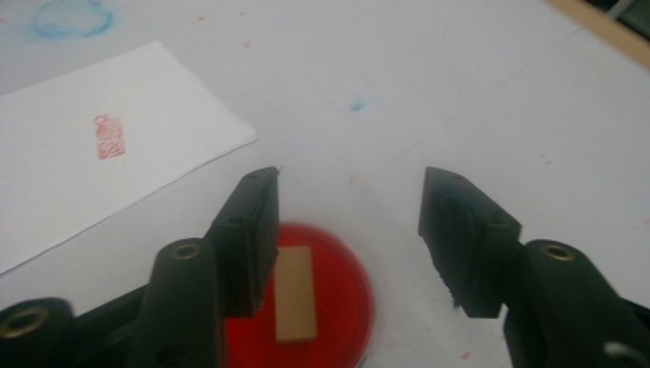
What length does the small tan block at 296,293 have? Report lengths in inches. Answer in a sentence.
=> Tip to tip, the small tan block at 296,293 measures about 1.4 in.
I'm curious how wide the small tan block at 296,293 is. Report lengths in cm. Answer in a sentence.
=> In reality, the small tan block at 296,293 is 1.5 cm wide.
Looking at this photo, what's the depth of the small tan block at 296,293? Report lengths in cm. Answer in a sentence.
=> The z-distance from the camera to the small tan block at 296,293 is 13.2 cm.
